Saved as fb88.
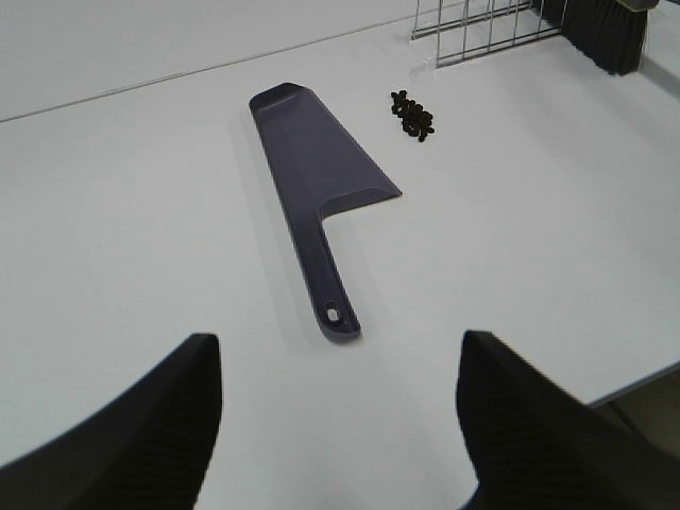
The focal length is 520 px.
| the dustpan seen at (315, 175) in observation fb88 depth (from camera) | 53.8 centimetres |
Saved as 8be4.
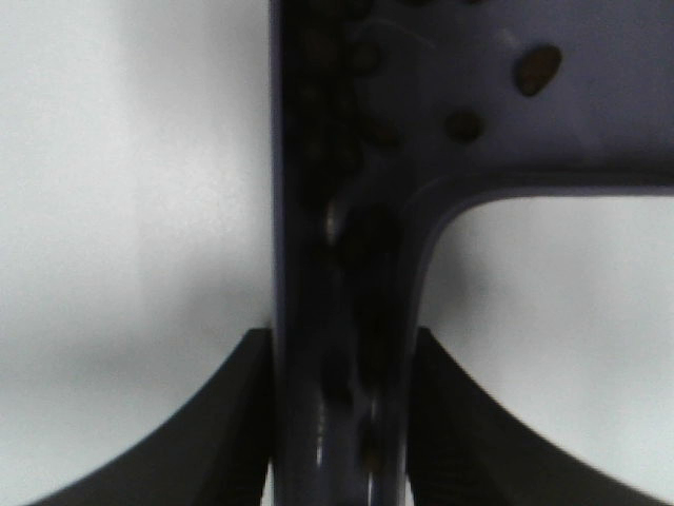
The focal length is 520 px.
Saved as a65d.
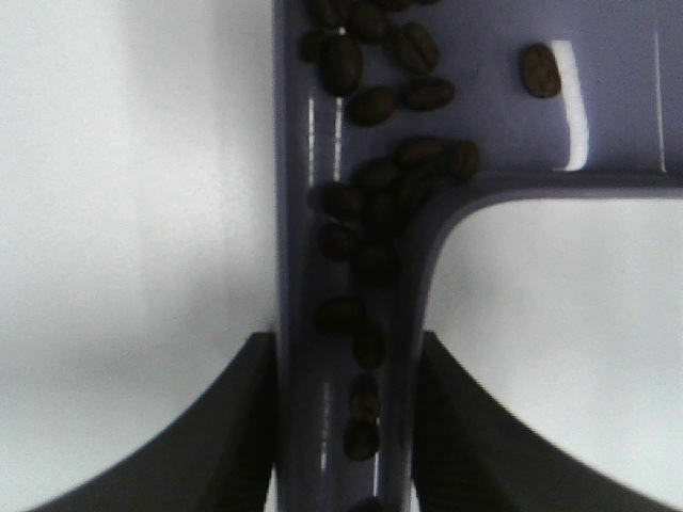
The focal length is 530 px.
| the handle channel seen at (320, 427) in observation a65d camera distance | 12.5 centimetres |
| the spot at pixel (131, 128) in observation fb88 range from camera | 62.2 centimetres |
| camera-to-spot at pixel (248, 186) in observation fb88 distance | 54.2 centimetres |
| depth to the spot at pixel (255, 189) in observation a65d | 11.5 centimetres |
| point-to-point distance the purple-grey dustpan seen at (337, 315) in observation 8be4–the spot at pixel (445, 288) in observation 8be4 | 2.7 centimetres |
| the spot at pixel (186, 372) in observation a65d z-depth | 12.2 centimetres |
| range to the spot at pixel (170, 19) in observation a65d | 10.7 centimetres |
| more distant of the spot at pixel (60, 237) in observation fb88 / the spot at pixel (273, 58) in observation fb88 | the spot at pixel (273, 58) in observation fb88 |
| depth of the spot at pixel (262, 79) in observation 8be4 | 11.1 centimetres |
